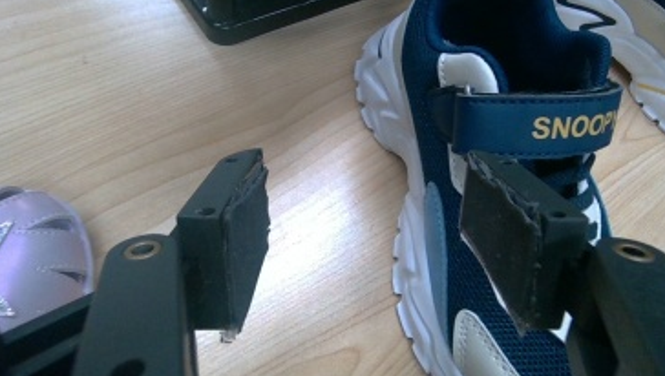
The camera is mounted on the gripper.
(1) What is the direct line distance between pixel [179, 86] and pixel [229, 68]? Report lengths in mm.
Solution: 30
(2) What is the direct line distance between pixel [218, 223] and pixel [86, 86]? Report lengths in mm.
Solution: 188
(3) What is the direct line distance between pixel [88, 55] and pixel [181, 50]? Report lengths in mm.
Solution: 50
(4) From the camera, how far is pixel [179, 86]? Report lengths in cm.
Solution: 22.2
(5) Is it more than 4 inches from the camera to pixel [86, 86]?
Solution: Yes.
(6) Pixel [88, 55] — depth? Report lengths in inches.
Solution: 8.8
